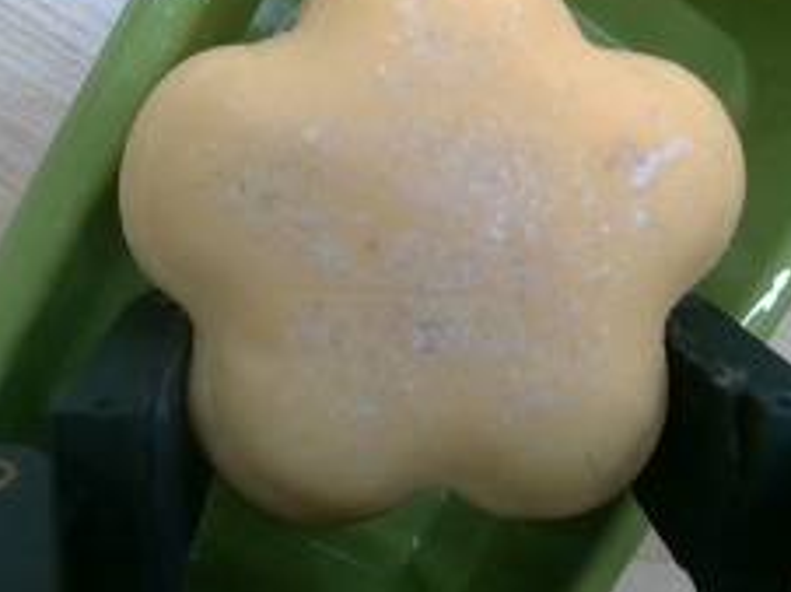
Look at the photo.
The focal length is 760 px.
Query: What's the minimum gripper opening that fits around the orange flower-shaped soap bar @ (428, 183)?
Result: It measures about 6.0 cm.
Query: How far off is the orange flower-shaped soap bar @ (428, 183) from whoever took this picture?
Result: Somewhere near 7.0 cm.
